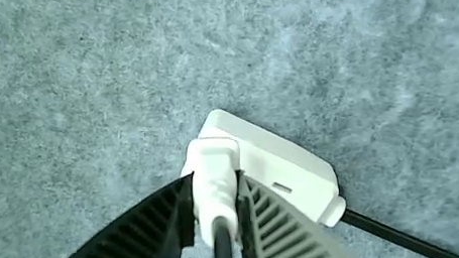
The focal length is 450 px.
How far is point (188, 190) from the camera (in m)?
0.125
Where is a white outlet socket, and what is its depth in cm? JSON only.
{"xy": [281, 169], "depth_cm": 14.5}
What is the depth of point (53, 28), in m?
0.162
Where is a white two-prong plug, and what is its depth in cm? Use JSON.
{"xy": [213, 169], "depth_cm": 12.7}
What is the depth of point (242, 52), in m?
0.154
